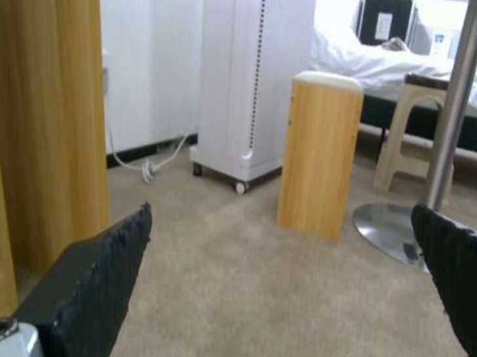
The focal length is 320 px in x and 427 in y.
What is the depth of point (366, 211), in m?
1.396
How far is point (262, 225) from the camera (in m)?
1.184
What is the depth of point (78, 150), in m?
0.607
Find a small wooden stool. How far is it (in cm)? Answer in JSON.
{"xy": [326, 106], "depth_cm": 106.0}
